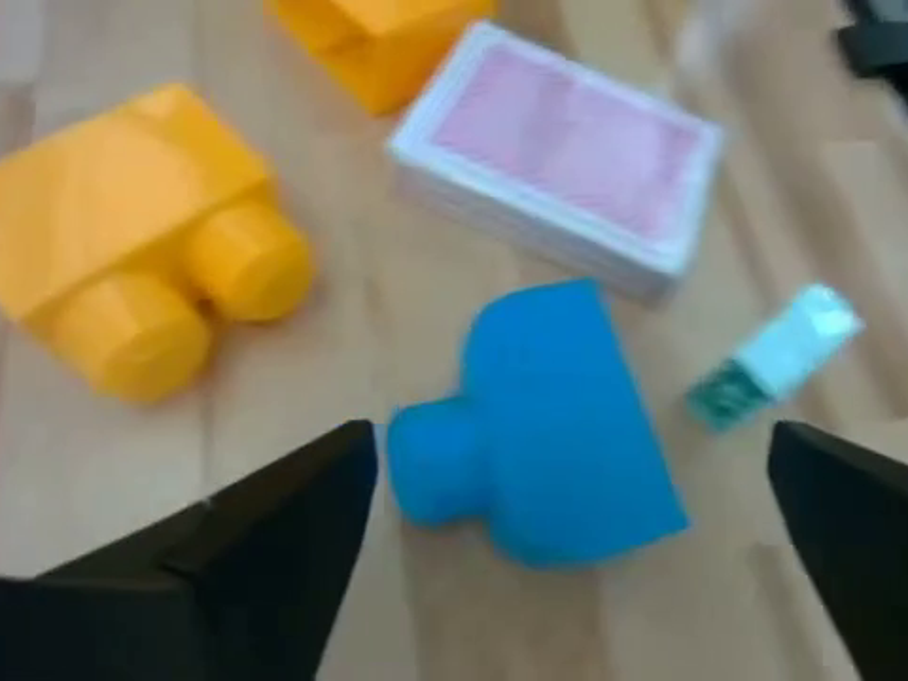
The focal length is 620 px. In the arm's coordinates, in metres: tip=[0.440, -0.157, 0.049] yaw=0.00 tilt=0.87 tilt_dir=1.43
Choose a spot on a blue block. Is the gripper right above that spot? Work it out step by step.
Blue block: pixel (540, 430)
Going straight down, the gripper lands at: (555, 487)
Gap right in the image: about -0.003 m
Gap up in the image: about 0.012 m
Image right, in the arm's axes = (cos(yaw), sin(yaw)) = (cos(0.00), sin(0.00)) = (1.000, 0.000)
Image up, in the arm's axes = (-sin(yaw), cos(yaw)) = (0.000, 1.000)
Move = gap right * image right + gap up * image up = -0.003 * (1.000, 0.000) + 0.012 * (0.000, 1.000) = (-0.003, 0.012) m
New position = tip + move = (0.440, -0.157) + (-0.003, 0.012) = (0.437, -0.145) m
Length of the move = sqrt((-0.003)^2 + 0.012^2) = 0.012 m
Lined up (within 0.02 m)? 0.012 < 0.02, so yes
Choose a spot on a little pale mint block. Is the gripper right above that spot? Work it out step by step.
Little pale mint block: pixel (770, 354)
Going straight down, the gripper lands at: (555, 487)
Gap right in the image: about 0.057 m
Gap up in the image: about 0.036 m
Image right, in the arm's axes = (cos(yaw), sin(yaw)) = (cos(0.00), sin(0.00)) = (1.000, 0.000)
Image up, in the arm's axes = (-sin(yaw), cos(yaw)) = (0.000, 1.000)
Move = gap right * image right + gap up * image up = 0.057 * (1.000, 0.000) + 0.036 * (0.000, 1.000) = (0.057, 0.036) m
New position = tip + move = (0.440, -0.157) + (0.057, 0.036) = (0.497, -0.121) m
Length of the move = sqrt(0.057^2 + 0.036^2) = 0.067 m
Lined up (within 0.02 m)? 0.067 >= 0.02, so no
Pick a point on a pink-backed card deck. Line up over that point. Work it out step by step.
Pink-backed card deck: pixel (555, 154)
Going straight down, the gripper lands at: (555, 487)
Gap right in the image: about 0.004 m
Gap up in the image: about 0.104 m
Image right, in the arm's axes = (cos(yaw), sin(yaw)) = (cos(0.00), sin(0.00)) = (1.000, 0.000)
Image up, in the arm's axes = (-sin(yaw), cos(yaw)) = (0.000, 1.000)
Move = gap right * image right + gap up * image up = 0.004 * (1.000, 0.000) + 0.104 * (0.000, 1.000) = (0.004, 0.104) m
New position = tip + move = (0.440, -0.157) + (0.004, 0.104) = (0.444, -0.053) m
Length of the move = sqrt(0.004^2 + 0.104^2) = 0.104 m
Lined up before moving (within 0.02 m)? 0.104 >= 0.02, so no
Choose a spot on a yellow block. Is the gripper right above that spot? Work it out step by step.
Yellow block: pixel (125, 235)
Going straight down, the gripper lands at: (555, 487)
Gap right in the image: about -0.097 m
Gap up in the image: about 0.050 m
Image right, in the arm's axes = (cos(yaw), sin(yaw)) = (cos(0.00), sin(0.00)) = (1.000, 0.000)
Image up, in the arm's axes = (-sin(yaw), cos(yaw)) = (0.000, 1.000)
Move = gap right * image right + gap up * image up = -0.097 * (1.000, 0.000) + 0.050 * (0.000, 1.000) = (-0.097, 0.050) m
New position = tip + move = (0.440, -0.157) + (-0.097, 0.050) = (0.343, -0.107) m
Length of the move = sqrt((-0.097)^2 + 0.050^2) = 0.109 m
Lined up (within 0.02 m)? 0.109 >= 0.02, so no
